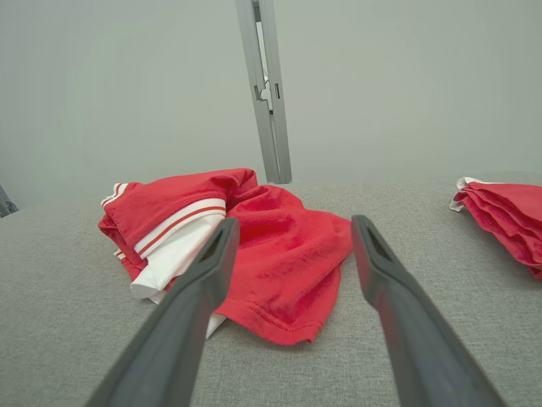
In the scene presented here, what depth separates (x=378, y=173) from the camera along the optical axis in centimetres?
74.3

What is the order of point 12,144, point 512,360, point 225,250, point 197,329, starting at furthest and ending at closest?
point 12,144, point 512,360, point 225,250, point 197,329

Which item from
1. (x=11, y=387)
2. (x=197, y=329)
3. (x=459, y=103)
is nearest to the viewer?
(x=197, y=329)

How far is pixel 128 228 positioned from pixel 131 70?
1.978 ft

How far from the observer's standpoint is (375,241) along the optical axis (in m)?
0.092

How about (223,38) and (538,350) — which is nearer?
(538,350)

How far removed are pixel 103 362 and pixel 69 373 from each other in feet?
0.089

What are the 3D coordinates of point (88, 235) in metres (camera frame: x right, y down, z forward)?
(-0.262, 0.046, 0.404)

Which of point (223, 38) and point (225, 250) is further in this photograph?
point (223, 38)

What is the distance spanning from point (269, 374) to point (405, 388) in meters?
0.163

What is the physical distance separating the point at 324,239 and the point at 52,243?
0.394 meters

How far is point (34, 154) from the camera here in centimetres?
90.5

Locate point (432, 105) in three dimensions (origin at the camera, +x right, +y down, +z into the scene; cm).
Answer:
(38.5, -23.3, 63.9)

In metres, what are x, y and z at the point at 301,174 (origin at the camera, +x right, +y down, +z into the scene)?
(0.086, -0.081, 0.783)

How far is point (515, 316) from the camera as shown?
0.668 feet

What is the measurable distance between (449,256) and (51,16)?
991 mm

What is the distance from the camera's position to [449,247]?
27.7cm

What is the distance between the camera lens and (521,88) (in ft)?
1.927

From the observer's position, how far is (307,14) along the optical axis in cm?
59.6

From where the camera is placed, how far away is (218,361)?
0.212 m

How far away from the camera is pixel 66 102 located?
79.5cm

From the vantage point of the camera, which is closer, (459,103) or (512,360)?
(512,360)

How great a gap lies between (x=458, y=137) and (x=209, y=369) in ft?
2.438
